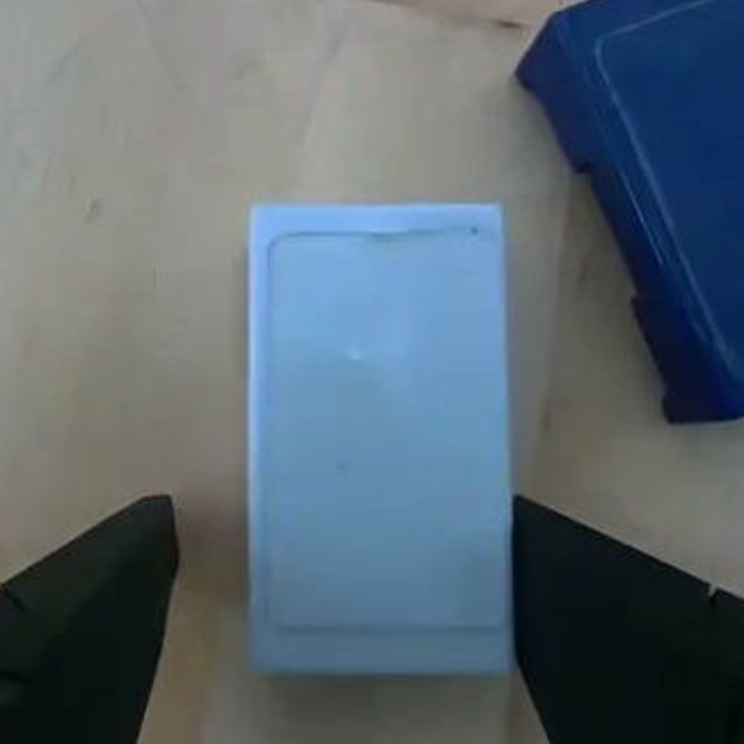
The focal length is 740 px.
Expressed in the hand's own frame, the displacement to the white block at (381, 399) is 5 mm right, 22 mm up and 6 mm back.
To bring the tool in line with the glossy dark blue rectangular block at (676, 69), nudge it right.
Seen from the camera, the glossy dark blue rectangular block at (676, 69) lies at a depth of 100 mm.
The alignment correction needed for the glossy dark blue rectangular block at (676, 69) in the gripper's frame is 46 mm right and 63 mm up.
